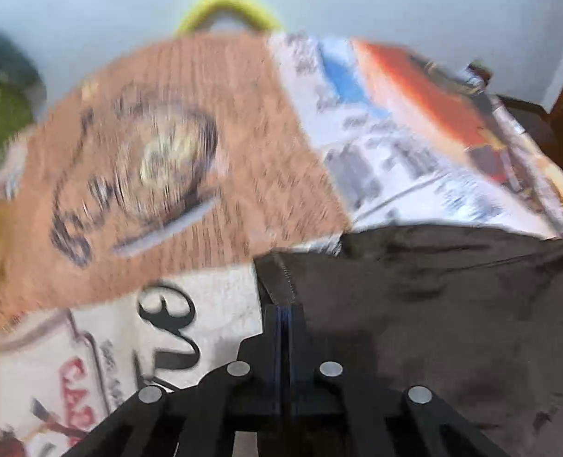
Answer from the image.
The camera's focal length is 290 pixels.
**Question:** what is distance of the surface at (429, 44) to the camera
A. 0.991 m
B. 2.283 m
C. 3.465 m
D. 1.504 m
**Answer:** A.

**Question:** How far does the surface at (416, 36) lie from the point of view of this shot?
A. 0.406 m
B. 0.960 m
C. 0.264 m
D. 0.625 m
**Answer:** B.

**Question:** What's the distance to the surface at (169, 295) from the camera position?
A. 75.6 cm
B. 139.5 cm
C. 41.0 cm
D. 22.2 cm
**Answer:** D.

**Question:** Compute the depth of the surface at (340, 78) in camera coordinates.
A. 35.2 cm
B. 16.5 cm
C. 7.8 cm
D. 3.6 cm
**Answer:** A.

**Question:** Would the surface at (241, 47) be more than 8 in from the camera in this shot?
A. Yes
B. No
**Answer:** A.

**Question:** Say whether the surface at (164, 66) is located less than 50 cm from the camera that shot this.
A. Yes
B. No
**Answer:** A.

